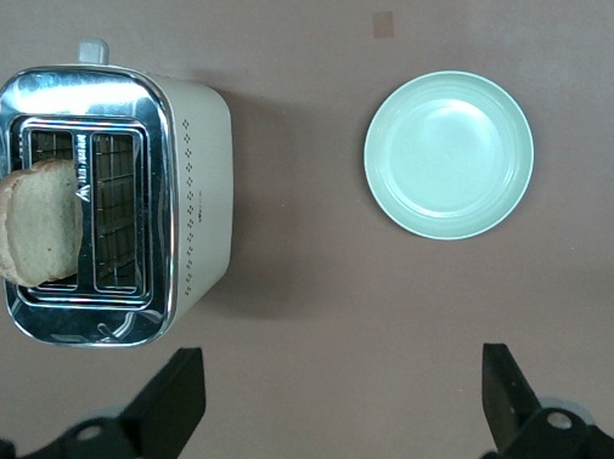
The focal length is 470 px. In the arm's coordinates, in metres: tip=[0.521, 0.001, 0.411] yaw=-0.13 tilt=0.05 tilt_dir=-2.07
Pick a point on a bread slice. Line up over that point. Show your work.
Bread slice: at (33, 209)
Spot straight below the gripper: (373, 187)
Error right in the image ≈ -0.274 m
Error up in the image ≈ 0.015 m (measured in the arm's xy plane; from this camera angle, the point appears below the landing spot)
Image right, in the arm's axes = (cos(yaw), sin(yaw)) = (cos(-0.13), sin(-0.13)) = (0.992, -0.130)
Image up, in the arm's axes = (-sin(yaw), cos(yaw)) = (0.130, 0.992)
Move = error right · image right + error up · image up = -0.274 · (0.992, -0.130) + 0.015 · (0.130, 0.992) = (-0.270, 0.051) m
New position = tip + move = (0.521, 0.001) + (-0.270, 0.051) = (0.251, 0.052) m
Length of the move = √((-0.270)² + 0.051²) = 0.275 m
Lined up before moving (within 0.02 m)? 0.275 ≥ 0.02, so no
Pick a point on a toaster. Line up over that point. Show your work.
Toaster: at (146, 136)
Spot straight below the gripper: (373, 187)
Error right in the image ≈ -0.186 m
Error up in the image ≈ 0.071 m
Image right, in the arm's axes = (cos(yaw), sin(yaw)) = (cos(-0.13), sin(-0.13)) = (0.992, -0.130)
Image up, in the arm's axes = (-sin(yaw), cos(yaw)) = (0.130, 0.992)
Move = error right · image right + error up · image up = -0.186 · (0.992, -0.130) + 0.071 · (0.130, 0.992) = (-0.175, 0.095) m
New position = tip + move = (0.521, 0.001) + (-0.175, 0.095) = (0.346, 0.096) m
Length of the move = √((-0.175)² + 0.095²) = 0.199 m
Lined up before moving (within 0.02 m)? 0.199 ≥ 0.02, so no
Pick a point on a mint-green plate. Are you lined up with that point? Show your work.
Mint-green plate: at (449, 148)
Spot straight below the gripper: (373, 187)
Error right in the image ≈ 0.092 m
Error up in the image ≈ 0.043 m
Image right, in the arm's axes = (cos(yaw), sin(yaw)) = (cos(-0.13), sin(-0.13)) = (0.992, -0.130)
Image up, in the arm's axes = (-sin(yaw), cos(yaw)) = (0.130, 0.992)
Move = error right · image right + error up · image up = 0.092 · (0.992, -0.130) + 0.043 · (0.130, 0.992) = (0.097, 0.031) m
New position = tip + move = (0.521, 0.001) + (0.097, 0.031) = (0.618, 0.032) m
Length of the move = √(0.097² + 0.031²) = 0.102 m
Lined up (within 0.02 m)? 0.102 ≥ 0.02, so no
